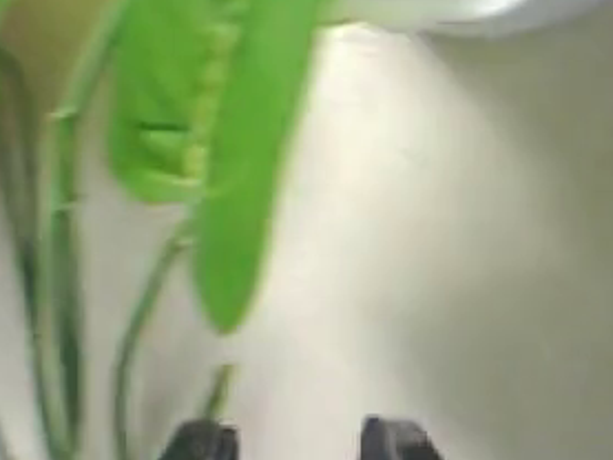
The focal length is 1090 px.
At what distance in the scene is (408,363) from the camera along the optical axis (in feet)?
0.862

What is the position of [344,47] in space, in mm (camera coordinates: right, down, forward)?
(10, -47, 280)

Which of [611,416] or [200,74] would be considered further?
[611,416]

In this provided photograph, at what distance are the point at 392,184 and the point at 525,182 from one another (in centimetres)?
3.3

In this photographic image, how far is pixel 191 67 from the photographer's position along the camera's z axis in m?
0.178

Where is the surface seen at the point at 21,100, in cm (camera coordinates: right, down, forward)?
(-8.3, -3.7, 31.5)

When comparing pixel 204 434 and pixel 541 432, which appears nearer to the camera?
pixel 204 434

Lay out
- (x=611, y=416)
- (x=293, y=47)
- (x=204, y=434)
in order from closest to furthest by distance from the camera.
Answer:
(x=204, y=434), (x=293, y=47), (x=611, y=416)

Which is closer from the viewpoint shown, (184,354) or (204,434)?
(204,434)

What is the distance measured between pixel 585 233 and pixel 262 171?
0.109m

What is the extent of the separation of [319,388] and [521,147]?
7.7cm

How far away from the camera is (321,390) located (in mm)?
270

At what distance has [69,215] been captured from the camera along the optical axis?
30.4 centimetres

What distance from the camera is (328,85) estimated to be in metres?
0.281

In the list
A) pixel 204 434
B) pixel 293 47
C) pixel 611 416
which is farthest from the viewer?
pixel 611 416

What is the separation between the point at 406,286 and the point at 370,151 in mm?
35

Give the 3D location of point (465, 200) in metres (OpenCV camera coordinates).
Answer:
(0.038, -0.007, 0.262)

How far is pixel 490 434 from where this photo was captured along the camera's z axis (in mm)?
254

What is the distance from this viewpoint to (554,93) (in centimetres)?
25.7

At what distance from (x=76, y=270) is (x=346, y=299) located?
8.0 centimetres

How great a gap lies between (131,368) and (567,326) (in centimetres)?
11.5

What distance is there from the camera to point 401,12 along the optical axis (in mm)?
177

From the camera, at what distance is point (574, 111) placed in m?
0.255
